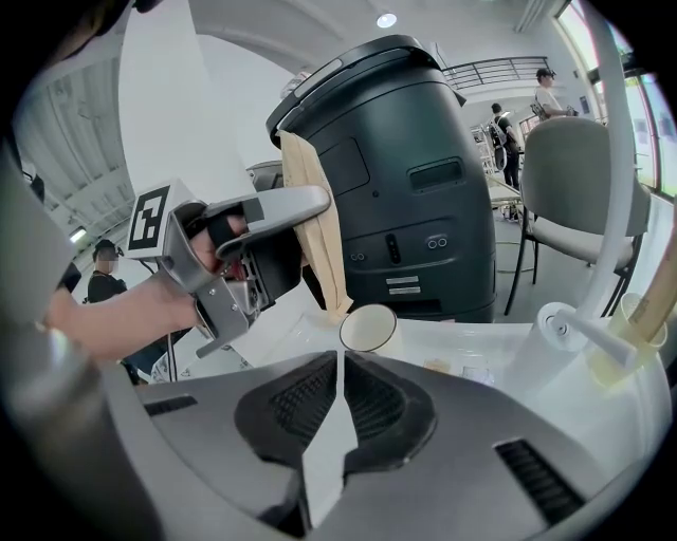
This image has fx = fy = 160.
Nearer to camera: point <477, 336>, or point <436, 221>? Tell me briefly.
Should be point <477, 336>.
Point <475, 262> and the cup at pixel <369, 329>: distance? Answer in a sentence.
The distance is about 36.6 cm.
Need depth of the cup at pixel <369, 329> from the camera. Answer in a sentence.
The camera is 19.4 cm from the cup at pixel <369, 329>.
